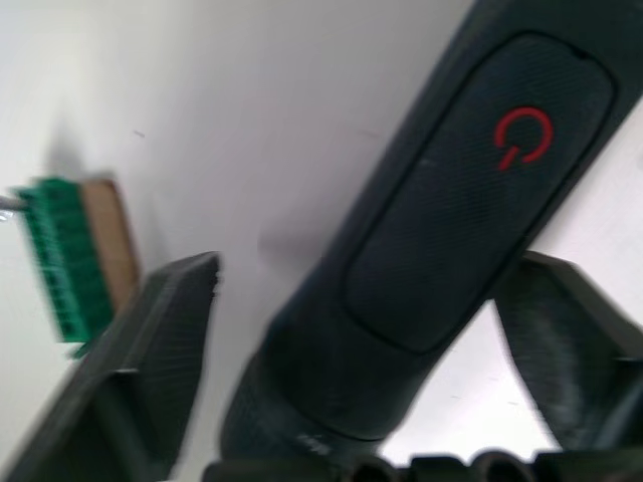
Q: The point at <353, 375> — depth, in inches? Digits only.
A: 3.3
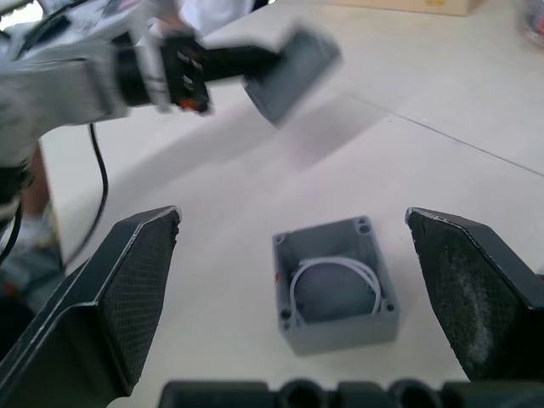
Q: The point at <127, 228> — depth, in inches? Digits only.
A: 2.9
